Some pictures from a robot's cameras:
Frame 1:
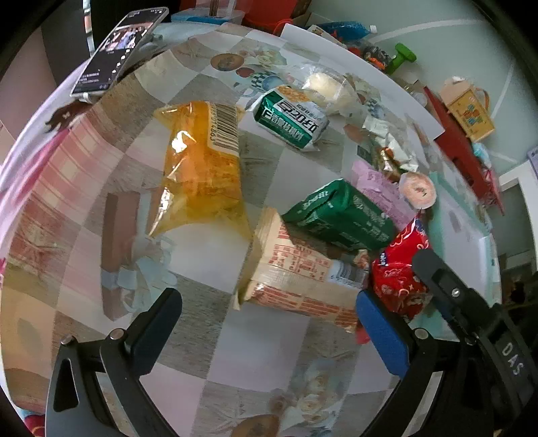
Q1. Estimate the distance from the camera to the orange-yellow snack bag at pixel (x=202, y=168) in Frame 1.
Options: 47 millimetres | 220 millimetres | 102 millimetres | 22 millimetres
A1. 102 millimetres

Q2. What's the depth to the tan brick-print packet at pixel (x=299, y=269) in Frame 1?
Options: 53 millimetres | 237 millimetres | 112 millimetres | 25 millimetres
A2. 112 millimetres

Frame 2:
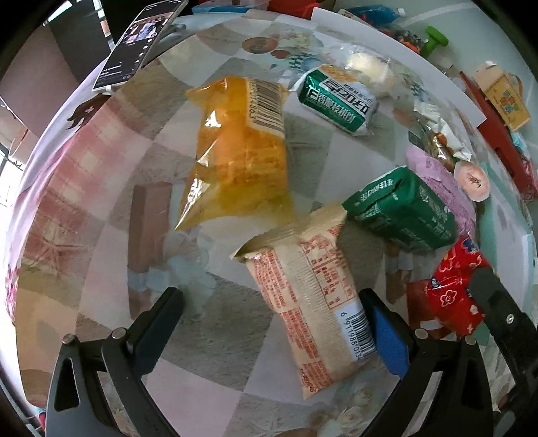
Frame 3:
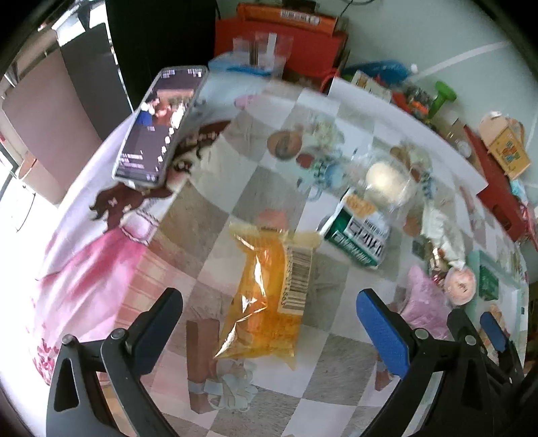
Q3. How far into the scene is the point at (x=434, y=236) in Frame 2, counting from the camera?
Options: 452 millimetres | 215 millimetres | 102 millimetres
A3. 102 millimetres

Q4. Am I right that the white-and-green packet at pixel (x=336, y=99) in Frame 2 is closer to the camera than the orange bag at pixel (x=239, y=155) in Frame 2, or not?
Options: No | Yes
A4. No

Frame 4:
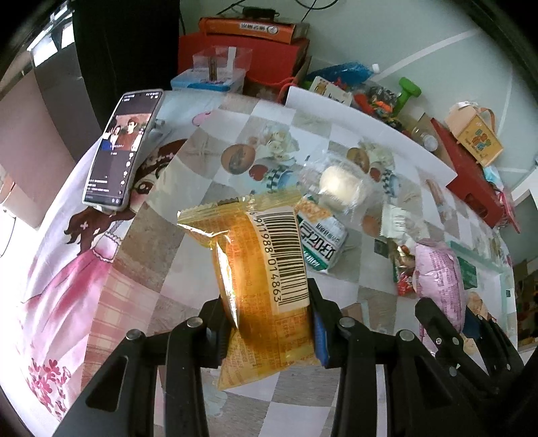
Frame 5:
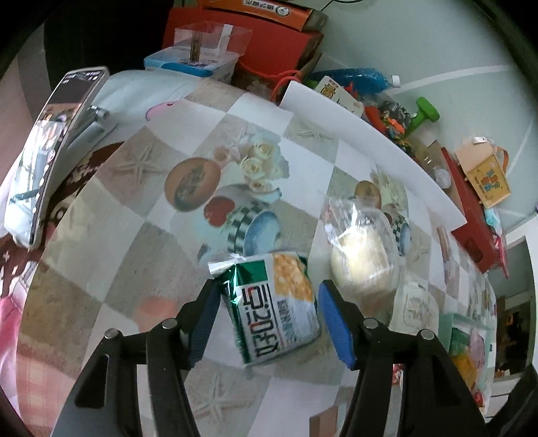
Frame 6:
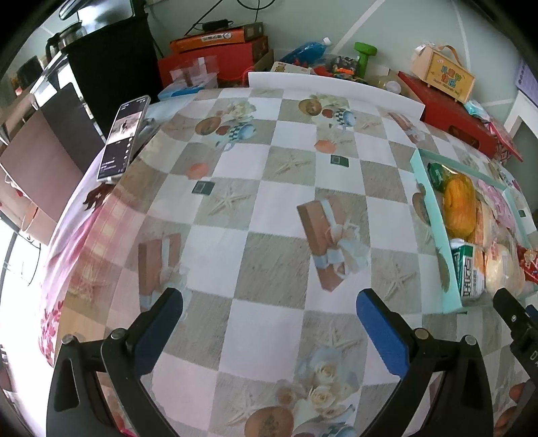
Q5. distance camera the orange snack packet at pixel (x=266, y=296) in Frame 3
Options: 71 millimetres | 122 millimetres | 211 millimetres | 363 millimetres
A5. 122 millimetres

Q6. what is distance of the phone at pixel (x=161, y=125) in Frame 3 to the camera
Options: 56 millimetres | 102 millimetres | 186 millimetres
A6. 186 millimetres

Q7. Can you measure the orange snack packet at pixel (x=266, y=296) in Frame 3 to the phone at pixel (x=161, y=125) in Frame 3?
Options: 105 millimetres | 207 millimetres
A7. 207 millimetres

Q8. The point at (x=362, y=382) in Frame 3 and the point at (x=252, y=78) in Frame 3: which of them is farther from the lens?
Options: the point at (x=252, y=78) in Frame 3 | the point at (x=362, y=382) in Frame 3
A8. the point at (x=252, y=78) in Frame 3

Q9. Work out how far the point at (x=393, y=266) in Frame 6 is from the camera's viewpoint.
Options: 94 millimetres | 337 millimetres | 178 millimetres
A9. 178 millimetres

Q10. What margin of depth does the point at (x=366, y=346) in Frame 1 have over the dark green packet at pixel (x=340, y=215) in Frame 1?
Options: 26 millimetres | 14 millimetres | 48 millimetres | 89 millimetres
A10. 26 millimetres

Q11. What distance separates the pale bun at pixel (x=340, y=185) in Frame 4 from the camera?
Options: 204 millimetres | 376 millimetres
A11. 204 millimetres

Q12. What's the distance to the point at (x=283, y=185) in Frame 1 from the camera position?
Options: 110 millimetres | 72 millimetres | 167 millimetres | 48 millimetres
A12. 167 millimetres

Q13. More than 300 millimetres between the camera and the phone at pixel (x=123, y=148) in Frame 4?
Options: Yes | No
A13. No

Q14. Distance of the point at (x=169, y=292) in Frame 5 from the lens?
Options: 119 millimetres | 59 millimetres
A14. 119 millimetres

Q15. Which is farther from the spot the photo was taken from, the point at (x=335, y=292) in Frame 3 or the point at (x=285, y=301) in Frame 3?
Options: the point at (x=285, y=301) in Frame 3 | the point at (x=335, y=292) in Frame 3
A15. the point at (x=335, y=292) in Frame 3

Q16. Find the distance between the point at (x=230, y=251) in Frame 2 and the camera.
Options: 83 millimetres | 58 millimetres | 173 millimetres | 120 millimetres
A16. 120 millimetres

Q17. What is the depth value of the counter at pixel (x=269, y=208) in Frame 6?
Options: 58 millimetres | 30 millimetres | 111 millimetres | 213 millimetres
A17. 213 millimetres

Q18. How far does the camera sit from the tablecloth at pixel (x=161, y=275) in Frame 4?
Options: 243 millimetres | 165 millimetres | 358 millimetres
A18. 165 millimetres

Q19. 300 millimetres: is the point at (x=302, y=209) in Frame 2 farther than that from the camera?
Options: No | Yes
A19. No

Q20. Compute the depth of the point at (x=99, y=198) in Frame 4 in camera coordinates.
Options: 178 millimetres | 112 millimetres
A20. 178 millimetres

